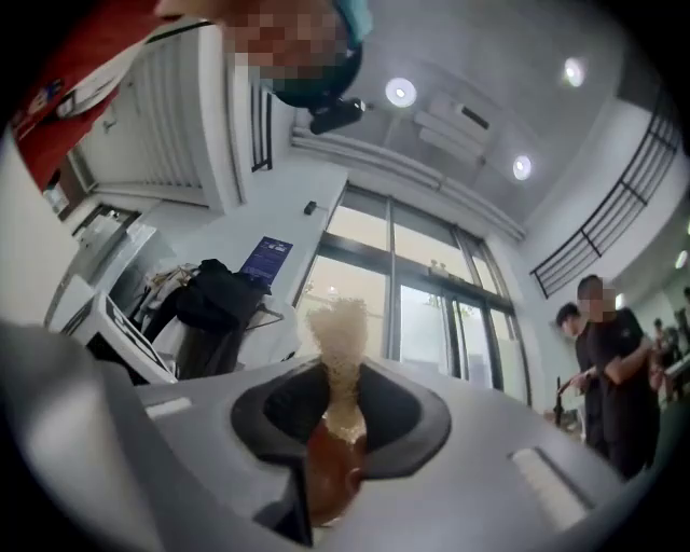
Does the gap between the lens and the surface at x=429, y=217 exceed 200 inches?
no

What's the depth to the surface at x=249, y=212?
1.536 meters

